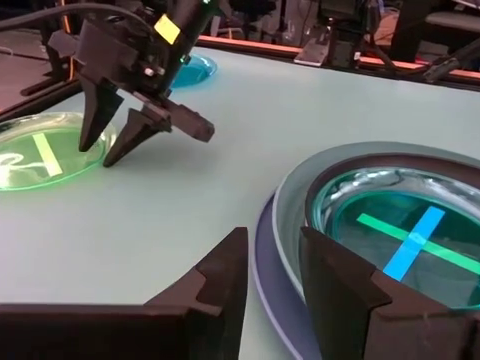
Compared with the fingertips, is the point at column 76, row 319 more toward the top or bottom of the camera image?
Bottom
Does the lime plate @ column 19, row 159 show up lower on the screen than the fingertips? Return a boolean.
False
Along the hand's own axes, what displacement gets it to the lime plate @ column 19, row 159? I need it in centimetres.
left by 24.8, down by 3.7, forward by 23.3
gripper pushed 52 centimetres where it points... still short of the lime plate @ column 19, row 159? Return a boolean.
False
